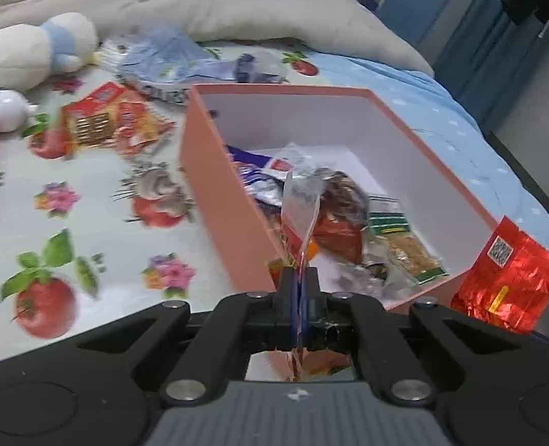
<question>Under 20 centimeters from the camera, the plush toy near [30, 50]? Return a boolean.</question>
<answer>false</answer>
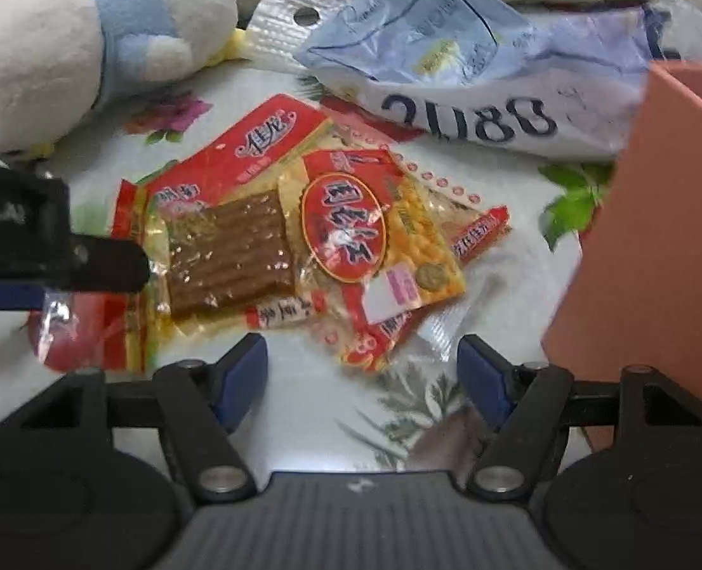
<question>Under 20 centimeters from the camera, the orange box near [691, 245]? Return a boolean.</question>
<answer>true</answer>
